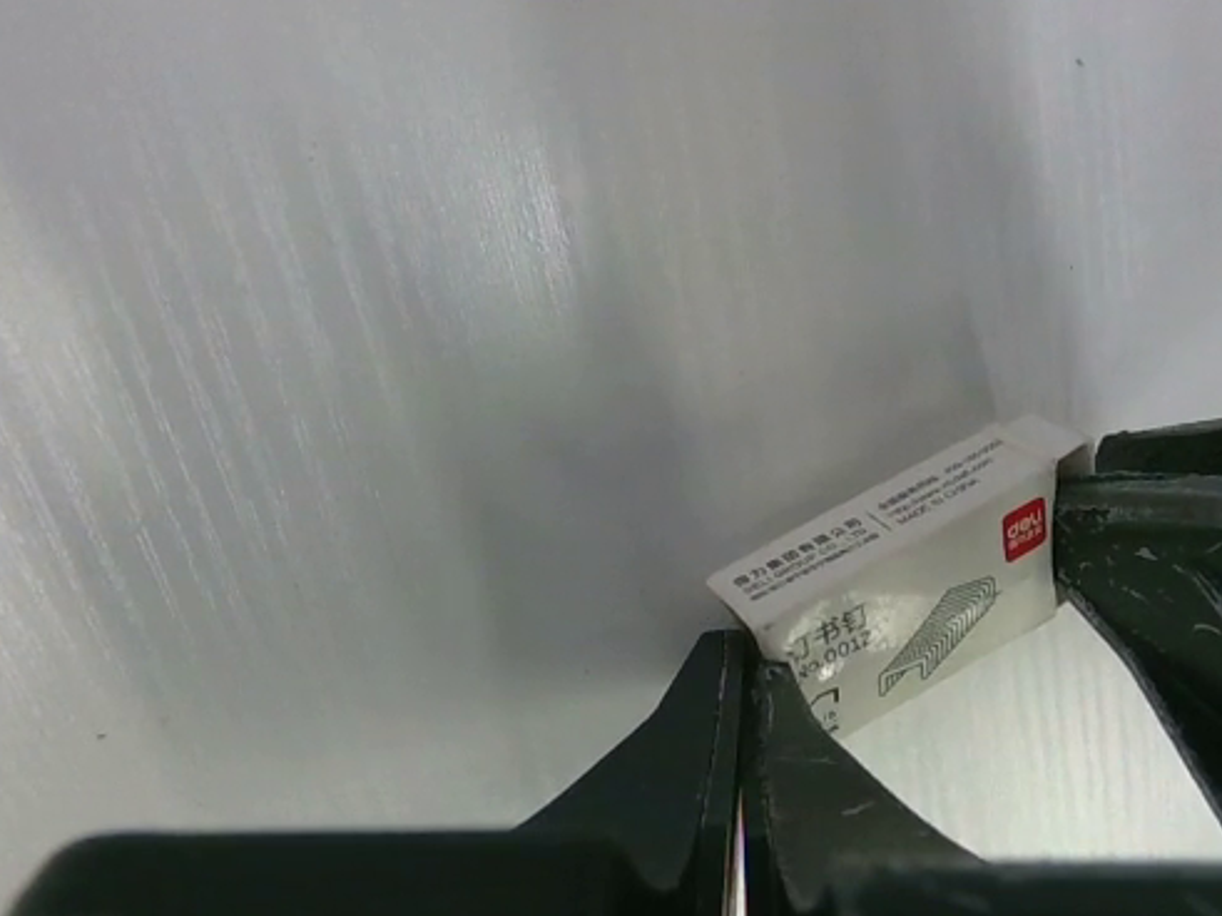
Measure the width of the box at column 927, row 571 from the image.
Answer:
3.1 cm
